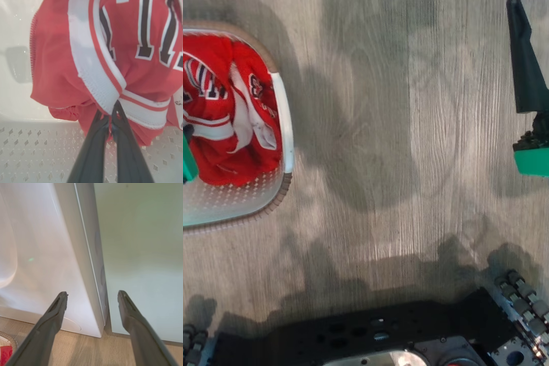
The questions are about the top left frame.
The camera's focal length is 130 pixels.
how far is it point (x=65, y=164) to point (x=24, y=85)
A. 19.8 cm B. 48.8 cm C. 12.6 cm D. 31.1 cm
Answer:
C. 12.6 cm
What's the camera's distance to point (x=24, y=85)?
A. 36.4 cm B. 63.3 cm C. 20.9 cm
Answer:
C. 20.9 cm
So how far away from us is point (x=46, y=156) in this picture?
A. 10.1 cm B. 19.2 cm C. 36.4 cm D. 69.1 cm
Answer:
B. 19.2 cm
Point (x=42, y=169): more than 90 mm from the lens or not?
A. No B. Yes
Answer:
B. Yes
